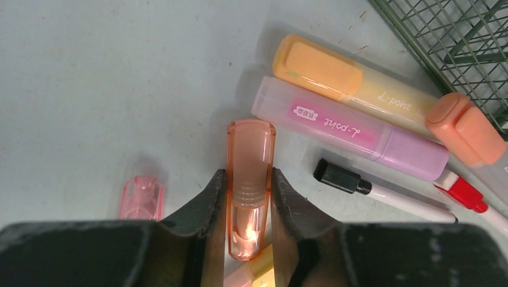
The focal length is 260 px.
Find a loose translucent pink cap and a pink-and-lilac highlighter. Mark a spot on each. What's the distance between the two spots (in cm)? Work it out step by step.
Loose translucent pink cap: pixel (141, 198), depth ≈ 14.4 cm
Pink-and-lilac highlighter: pixel (353, 128), depth ≈ 13.9 cm
Difference across the image ≈ 12.4 cm
Depth difference = 14.4 − 13.9 = 0.5 cm
Distance = √(difference across the image² + depth difference²) = √(12.4² + 0.5²) = 12.4 cm
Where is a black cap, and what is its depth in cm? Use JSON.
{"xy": [338, 176], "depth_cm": 14.8}
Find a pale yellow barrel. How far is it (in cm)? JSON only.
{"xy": [389, 100], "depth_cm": 14.0}
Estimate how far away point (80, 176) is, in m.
0.143
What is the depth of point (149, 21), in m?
0.133
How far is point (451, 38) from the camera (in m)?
0.150
